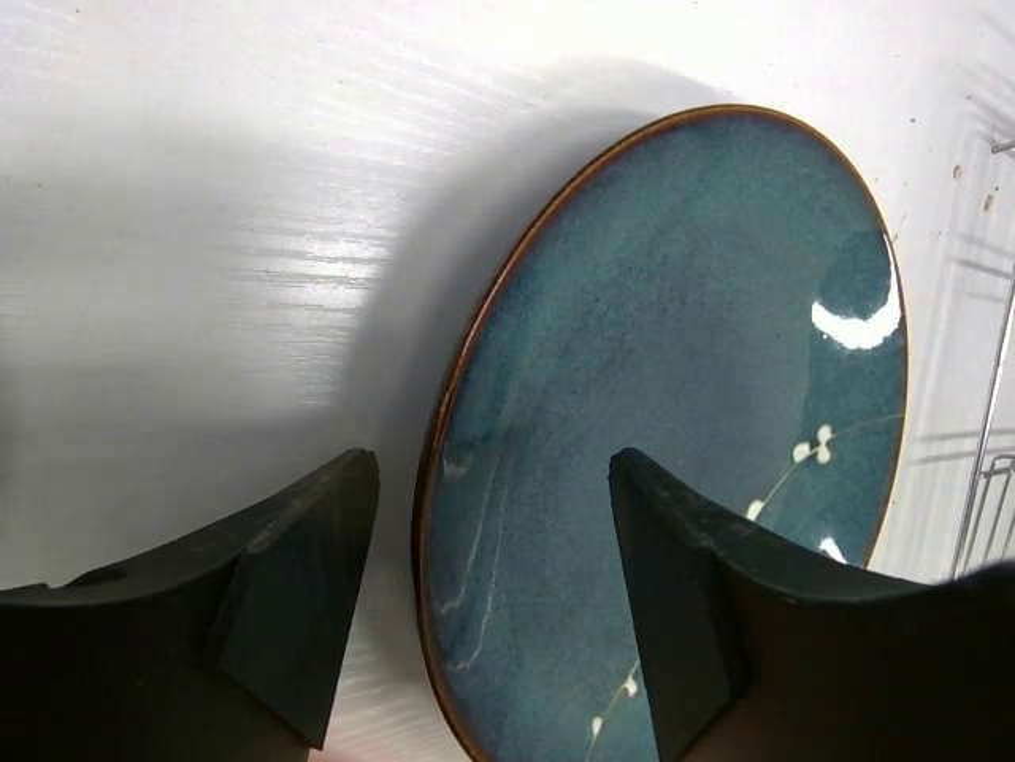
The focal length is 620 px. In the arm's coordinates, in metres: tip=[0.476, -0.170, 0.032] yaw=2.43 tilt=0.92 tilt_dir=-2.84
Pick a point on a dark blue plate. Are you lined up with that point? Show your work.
Dark blue plate: at (695, 310)
Spot straight below the gripper: (487, 457)
Gap right in the image ≈ 0.078 m
Gap up in the image ≈ 0.033 m
Image right, in the arm's axes = (cos(yaw), sin(yaw)) = (cos(2.43), sin(2.43)) = (-0.757, 0.653)
Image up, in the arm's axes = (-sin(yaw), cos(yaw)) = (-0.653, -0.757)
Move = gap right * image right + gap up * image up = 0.078 * (-0.757, 0.653) + 0.033 * (-0.653, -0.757) = (-0.081, 0.026) m
New position = tip + move = (0.476, -0.170) + (-0.081, 0.026) = (0.395, -0.144) m
Length of the move = sqrt((-0.081)^2 + 0.026^2) = 0.085 m
Lined up (within 0.02 m)? 0.085 >= 0.02, so no
